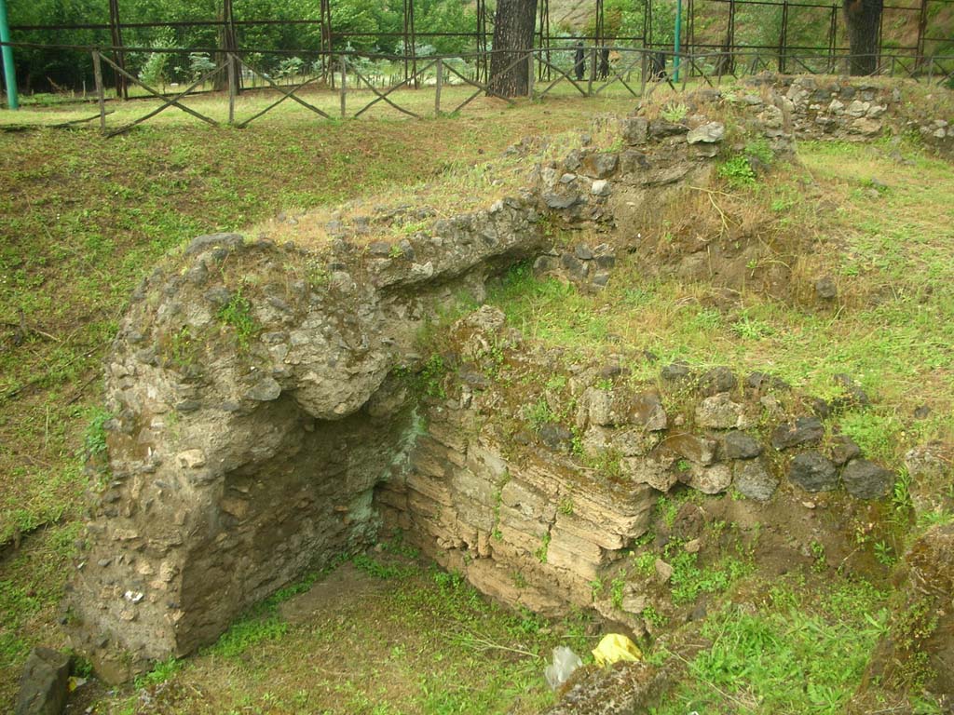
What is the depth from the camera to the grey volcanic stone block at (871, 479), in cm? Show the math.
Opposite edges: (841, 479), (894, 479)
Actual size across the view ≈ 31.9 cm
Size in pixels = 894 − 841 = 53 px
Focal length ≈ 850 px
Depth = focal length × actual size / size in pixels = 850 × 31.9 / 53 = 511.6 cm
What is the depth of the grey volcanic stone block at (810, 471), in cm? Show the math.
Opposite edges: (788, 471), (838, 471)
Actual size across the view ≈ 31.3 cm
Size in pixels = 838 − 788 = 50 px
Depth = focal length × actual size / size in pixels = 850 × 31.3 / 50 = 532.1 cm
